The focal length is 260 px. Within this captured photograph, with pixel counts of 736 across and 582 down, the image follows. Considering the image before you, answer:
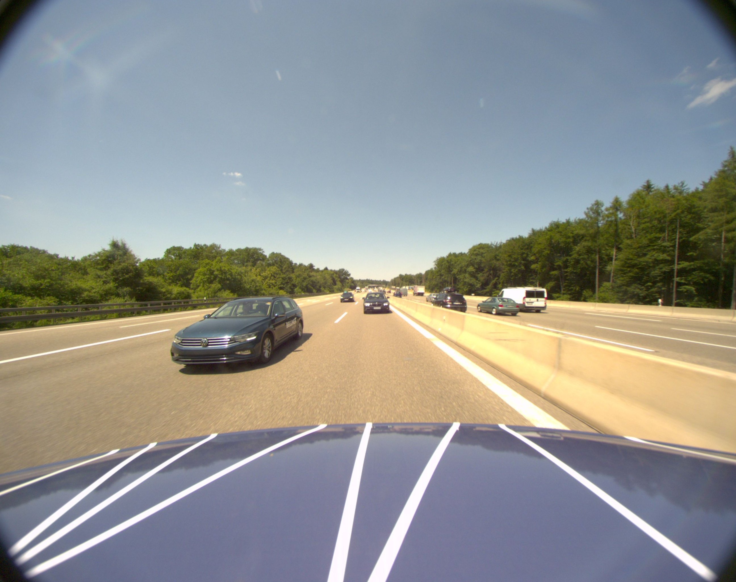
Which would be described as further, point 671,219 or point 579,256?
point 579,256

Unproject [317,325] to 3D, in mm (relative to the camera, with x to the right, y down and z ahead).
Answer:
(-2597, 1570, 12786)

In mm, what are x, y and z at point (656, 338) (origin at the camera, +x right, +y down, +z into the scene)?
(11837, 1845, 10659)

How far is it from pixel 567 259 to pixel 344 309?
72.1 metres

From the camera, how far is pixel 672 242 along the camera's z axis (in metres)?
49.2

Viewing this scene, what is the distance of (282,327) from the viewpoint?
22.0 feet

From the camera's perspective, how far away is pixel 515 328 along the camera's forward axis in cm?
1306

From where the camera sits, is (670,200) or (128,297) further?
(670,200)

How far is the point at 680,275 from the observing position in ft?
153

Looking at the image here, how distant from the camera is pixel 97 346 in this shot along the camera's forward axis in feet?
29.5

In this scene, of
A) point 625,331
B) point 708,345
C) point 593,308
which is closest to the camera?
point 708,345

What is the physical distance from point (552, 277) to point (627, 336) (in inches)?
3104

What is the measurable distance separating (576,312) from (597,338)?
17.0 metres

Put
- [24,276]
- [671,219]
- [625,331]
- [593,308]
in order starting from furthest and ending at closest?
[671,219], [593,308], [24,276], [625,331]

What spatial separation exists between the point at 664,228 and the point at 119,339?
73965mm

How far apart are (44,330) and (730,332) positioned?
35107mm

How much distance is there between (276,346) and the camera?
6382 millimetres

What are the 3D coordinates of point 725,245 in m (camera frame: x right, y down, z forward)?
(60.74, -8.32, 44.05)

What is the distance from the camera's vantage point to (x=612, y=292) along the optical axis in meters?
51.0

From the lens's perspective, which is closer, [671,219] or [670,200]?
[670,200]

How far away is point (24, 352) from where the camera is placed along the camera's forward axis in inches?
328

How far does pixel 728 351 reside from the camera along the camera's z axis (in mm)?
8405

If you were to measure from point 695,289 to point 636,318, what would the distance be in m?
41.7
